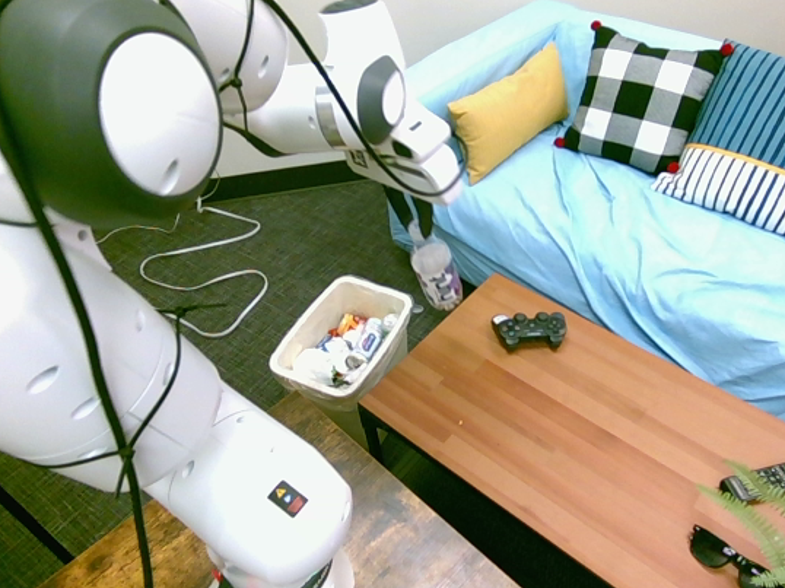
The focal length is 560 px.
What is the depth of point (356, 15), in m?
0.612
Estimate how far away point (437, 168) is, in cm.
71.9
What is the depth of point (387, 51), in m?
0.637
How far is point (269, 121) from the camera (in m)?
0.612
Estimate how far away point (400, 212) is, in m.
0.872
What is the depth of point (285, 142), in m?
0.635
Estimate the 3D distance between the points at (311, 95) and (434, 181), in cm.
19.4
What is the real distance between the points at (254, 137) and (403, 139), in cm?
17.9
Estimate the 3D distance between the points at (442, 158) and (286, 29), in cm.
34.3
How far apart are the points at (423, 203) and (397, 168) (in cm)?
6.6
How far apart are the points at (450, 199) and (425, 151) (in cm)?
7.8
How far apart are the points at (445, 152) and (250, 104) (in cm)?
34.7
